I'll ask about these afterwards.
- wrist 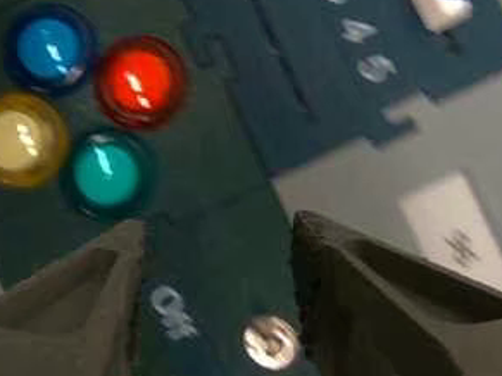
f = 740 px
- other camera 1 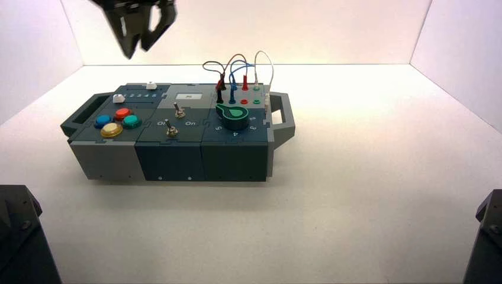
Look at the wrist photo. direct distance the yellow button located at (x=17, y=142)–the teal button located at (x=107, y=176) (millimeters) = 33
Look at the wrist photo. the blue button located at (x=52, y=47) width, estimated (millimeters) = 31
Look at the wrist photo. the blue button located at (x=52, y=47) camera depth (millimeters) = 250
